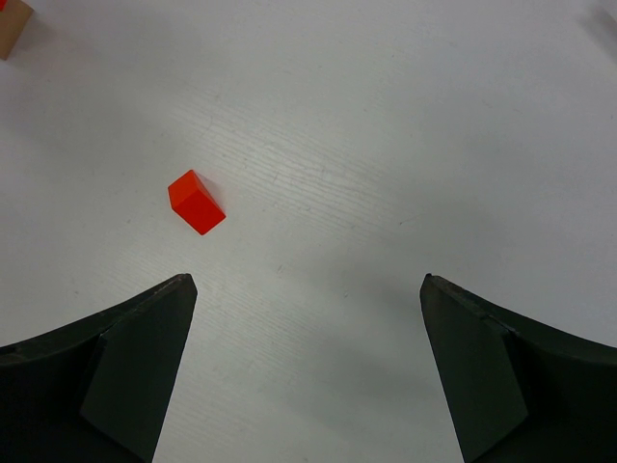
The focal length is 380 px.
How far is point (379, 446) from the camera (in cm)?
28.5
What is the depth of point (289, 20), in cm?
29.6
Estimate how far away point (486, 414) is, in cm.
9.3
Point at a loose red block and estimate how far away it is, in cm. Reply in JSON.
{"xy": [197, 203], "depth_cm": 28.2}
